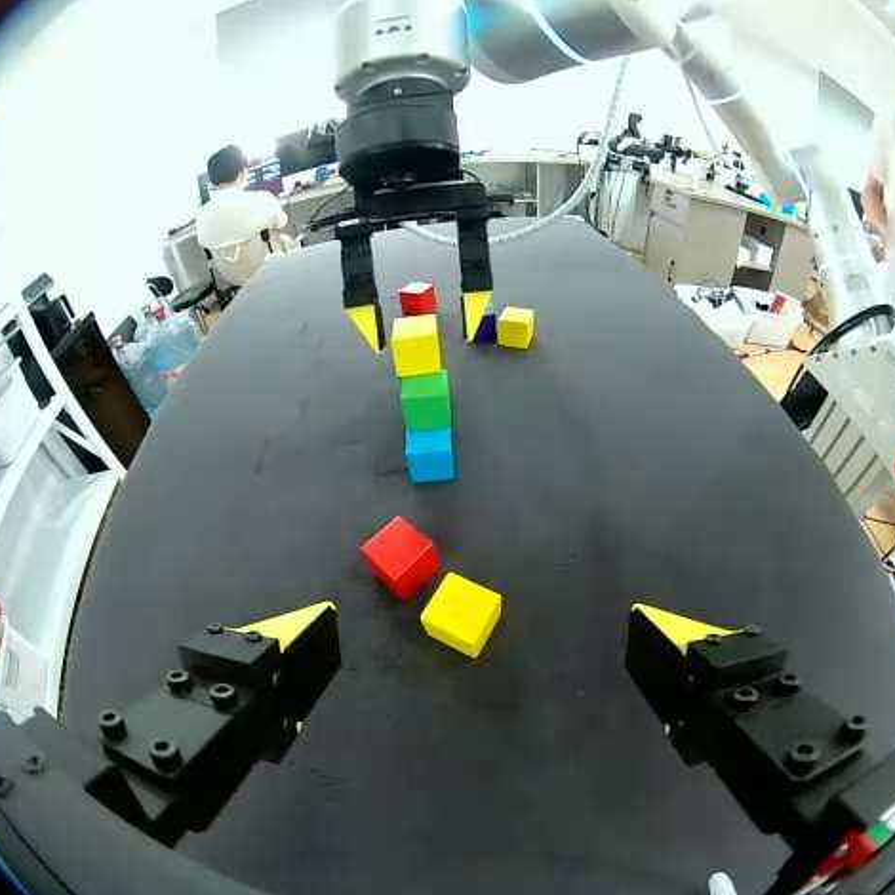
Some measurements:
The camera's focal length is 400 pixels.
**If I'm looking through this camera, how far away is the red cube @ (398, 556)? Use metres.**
Approximately 0.214 metres.

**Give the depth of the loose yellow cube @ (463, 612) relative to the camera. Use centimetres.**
Approximately 19.2 centimetres.

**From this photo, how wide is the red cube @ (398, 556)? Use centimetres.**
Approximately 4.2 centimetres.

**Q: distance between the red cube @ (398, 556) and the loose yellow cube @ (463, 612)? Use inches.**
Approximately 1.9 inches.

